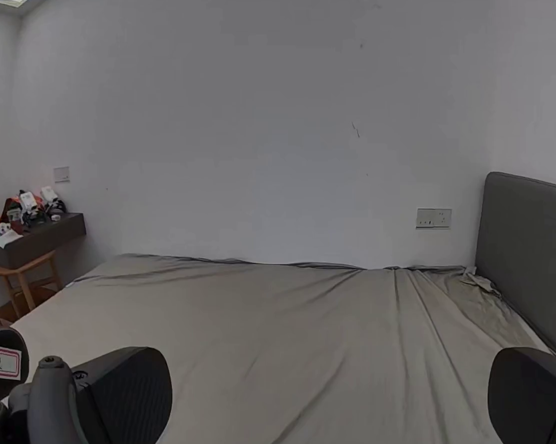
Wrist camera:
Prompt: How far does pixel column 486, row 254 lie from the point of view of this shot? Roughly is fine. Tell me briefly.
Response: Looks like 43 in.

Prompt: What is the depth separation between pixel column 349, row 366 and pixel column 203, row 1, the farther of the two? Roughly is fine. Tell me briefly.
Response: About 17 in.

Prompt: Determine the distance from pixel column 376, row 92 to pixel column 203, row 1. Roughly is fine. Tell me briefly.
Response: About 39 in, straight-line.

Prompt: Report the depth value at pixel column 235, row 260. Roughly is fine. Answer in a sentence.
Response: It's roughly 58 in from the lens.

